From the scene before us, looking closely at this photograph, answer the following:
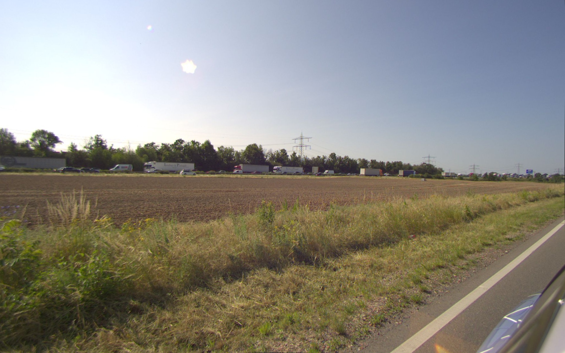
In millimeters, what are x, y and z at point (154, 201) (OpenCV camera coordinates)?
(-6309, 1406, 14899)

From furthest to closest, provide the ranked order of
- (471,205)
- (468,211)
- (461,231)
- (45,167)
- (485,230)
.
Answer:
(45,167), (471,205), (468,211), (461,231), (485,230)

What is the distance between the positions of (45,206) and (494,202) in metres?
20.3

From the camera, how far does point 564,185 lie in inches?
1347

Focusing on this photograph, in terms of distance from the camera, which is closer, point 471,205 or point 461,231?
point 461,231

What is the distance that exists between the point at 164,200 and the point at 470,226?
45.0ft

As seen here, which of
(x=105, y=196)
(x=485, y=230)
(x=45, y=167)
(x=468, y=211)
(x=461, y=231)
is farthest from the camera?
(x=45, y=167)

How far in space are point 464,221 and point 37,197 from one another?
20.5m

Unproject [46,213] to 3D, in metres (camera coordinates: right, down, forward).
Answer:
(-8.17, 1.36, 10.26)

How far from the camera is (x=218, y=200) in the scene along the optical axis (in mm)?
16334

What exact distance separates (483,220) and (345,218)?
5743 millimetres

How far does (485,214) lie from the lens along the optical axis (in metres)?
12.3

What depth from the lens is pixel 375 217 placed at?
868cm

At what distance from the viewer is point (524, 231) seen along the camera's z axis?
810 cm

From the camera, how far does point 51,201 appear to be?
13.8 meters

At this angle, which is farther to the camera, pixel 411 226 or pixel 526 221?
pixel 526 221

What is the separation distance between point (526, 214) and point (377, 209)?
7.80 m

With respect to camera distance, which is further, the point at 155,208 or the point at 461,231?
the point at 155,208

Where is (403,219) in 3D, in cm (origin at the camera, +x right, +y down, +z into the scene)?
(366, 129, 856)

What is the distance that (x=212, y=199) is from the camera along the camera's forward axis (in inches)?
657

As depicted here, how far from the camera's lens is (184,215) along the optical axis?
34.8 ft

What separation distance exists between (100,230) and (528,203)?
72.0ft

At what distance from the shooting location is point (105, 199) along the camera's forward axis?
50.5 feet
